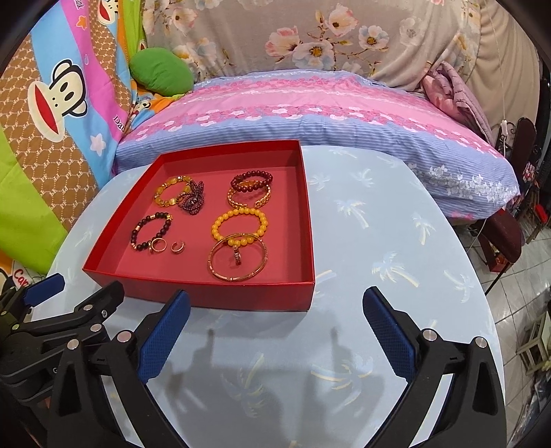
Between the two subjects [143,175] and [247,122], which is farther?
[247,122]

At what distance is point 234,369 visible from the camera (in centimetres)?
14.7

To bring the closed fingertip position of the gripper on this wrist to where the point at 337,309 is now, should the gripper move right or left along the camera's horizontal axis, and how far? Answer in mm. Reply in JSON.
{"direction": "right", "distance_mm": 54}

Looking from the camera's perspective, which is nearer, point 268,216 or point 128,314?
point 128,314

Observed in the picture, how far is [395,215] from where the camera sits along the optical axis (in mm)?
249

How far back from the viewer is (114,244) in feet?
0.705

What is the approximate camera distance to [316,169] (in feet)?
1.078

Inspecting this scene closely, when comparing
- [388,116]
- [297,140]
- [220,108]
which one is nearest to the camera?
[297,140]

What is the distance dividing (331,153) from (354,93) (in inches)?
20.42

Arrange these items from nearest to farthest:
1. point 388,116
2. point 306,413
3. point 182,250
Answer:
1. point 306,413
2. point 182,250
3. point 388,116

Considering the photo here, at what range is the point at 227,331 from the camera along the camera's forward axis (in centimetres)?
17.0

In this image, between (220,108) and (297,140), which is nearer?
(297,140)

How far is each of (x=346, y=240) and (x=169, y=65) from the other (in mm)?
998

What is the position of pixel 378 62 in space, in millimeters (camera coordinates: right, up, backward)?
(549, 913, -775)

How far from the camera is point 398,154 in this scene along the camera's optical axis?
1.315 feet

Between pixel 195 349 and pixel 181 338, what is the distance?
0.019 m

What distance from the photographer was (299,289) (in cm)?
14.6

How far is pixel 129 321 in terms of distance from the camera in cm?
17.3

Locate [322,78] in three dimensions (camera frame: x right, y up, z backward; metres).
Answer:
(0.214, 0.720, -0.799)

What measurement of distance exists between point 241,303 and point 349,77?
1052 mm

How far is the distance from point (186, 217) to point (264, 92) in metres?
0.584

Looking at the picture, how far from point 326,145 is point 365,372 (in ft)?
1.349

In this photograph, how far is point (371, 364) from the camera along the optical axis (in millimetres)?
140

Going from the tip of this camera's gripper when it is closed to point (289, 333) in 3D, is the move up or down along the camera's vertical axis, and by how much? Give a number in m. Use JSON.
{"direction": "down", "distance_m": 0.050}

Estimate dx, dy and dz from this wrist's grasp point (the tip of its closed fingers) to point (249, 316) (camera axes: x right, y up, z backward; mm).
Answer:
(-25, -39, -50)

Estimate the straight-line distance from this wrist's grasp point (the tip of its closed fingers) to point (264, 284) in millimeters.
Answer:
16

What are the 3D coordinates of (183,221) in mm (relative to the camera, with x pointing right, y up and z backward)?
(-124, 15, -266)
